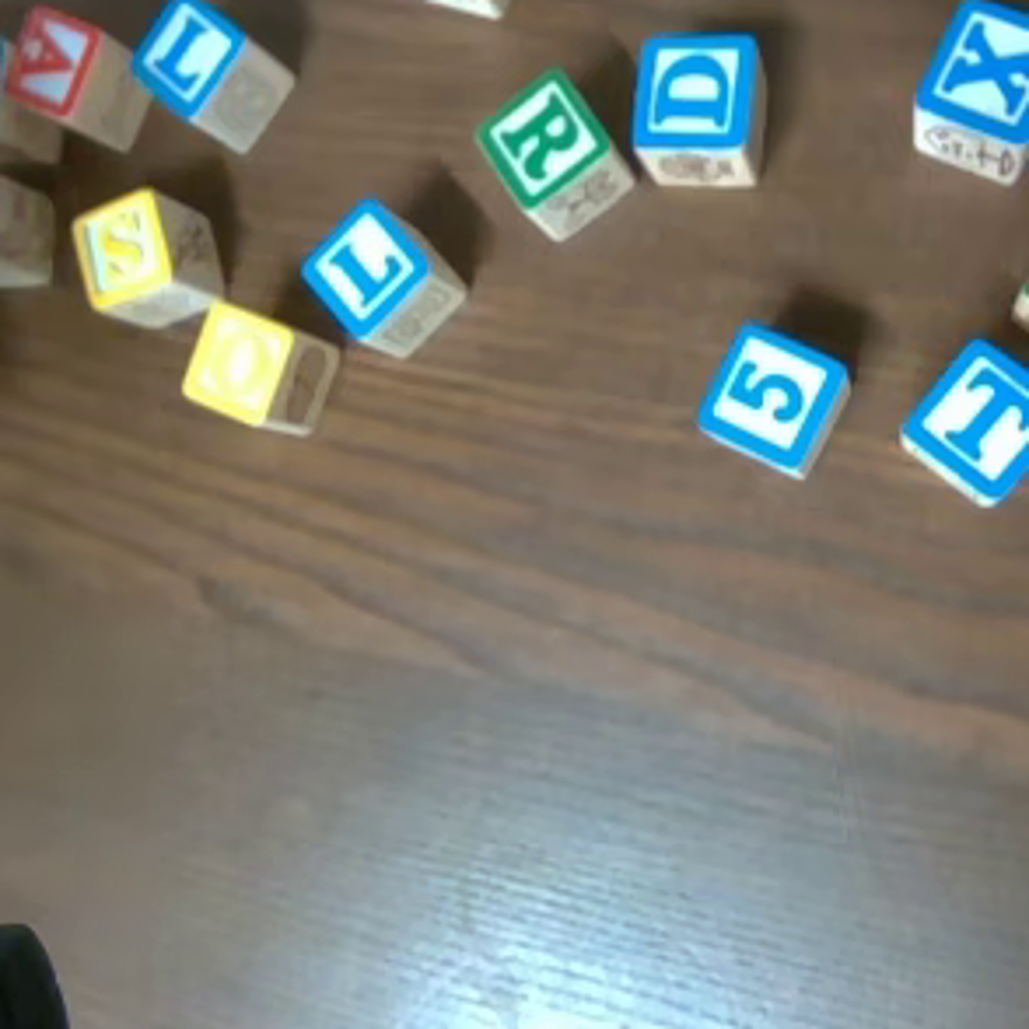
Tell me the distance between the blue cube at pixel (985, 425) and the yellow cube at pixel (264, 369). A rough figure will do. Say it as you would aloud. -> twenty centimetres
